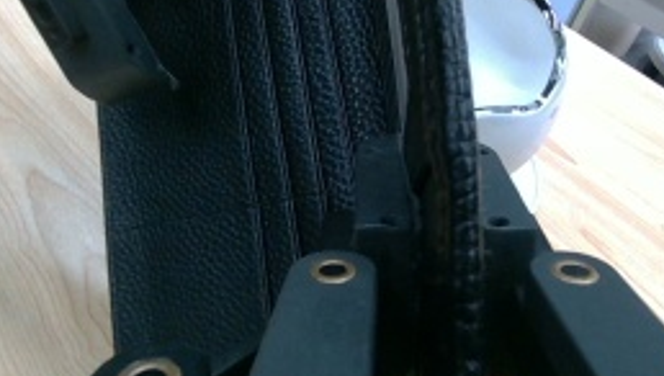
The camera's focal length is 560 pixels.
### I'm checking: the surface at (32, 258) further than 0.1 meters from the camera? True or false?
true

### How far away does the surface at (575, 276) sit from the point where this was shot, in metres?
Approximately 0.071 meters.

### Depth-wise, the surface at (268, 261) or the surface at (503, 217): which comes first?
The surface at (503, 217) is nearer.

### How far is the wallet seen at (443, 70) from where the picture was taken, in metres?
The depth is 0.074 meters.

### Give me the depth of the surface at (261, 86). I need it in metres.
0.164 meters from the camera.

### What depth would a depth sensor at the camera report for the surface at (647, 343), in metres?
Looks like 0.058 meters.

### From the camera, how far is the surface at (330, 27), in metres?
0.156 meters or so.

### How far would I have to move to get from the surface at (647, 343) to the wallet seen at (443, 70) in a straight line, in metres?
0.041 meters or so.

